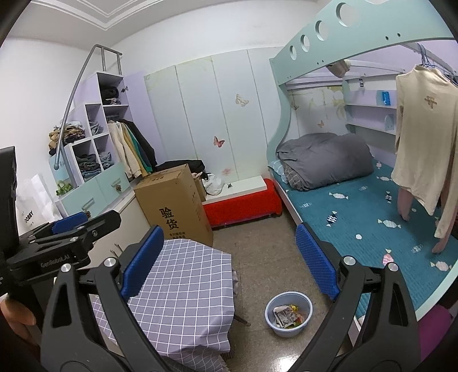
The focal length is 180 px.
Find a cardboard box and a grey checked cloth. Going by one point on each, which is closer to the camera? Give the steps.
Cardboard box: at (199, 185), depth ≈ 173.5 cm
Grey checked cloth: at (182, 308), depth ≈ 41.3 cm
Comparison: 41.3 < 173.5
Answer: grey checked cloth
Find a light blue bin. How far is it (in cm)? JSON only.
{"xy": [296, 298], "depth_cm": 74.9}
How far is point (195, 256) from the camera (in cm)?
63.1
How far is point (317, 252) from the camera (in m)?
0.085
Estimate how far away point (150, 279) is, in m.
0.543
